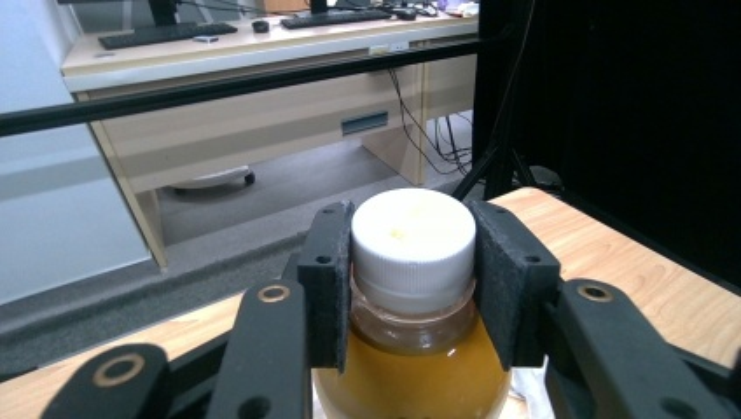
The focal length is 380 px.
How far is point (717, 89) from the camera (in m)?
1.073
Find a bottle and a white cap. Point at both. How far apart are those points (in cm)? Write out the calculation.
Bottle: pixel (423, 367), depth ≈ 8.6 cm
White cap: pixel (413, 224), depth ≈ 9.2 cm
Offset across the image ≈ 3.3 cm
Depth offset = 9.2 - 8.6 = 0.6 cm
Distance = sqrt(offset across the image^2 + depth offset^2) = sqrt(3.3^2 + 0.6^2) = 3.4 cm
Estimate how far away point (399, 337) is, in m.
0.087
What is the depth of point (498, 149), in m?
1.511
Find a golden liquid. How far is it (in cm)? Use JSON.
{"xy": [448, 384], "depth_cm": 8.7}
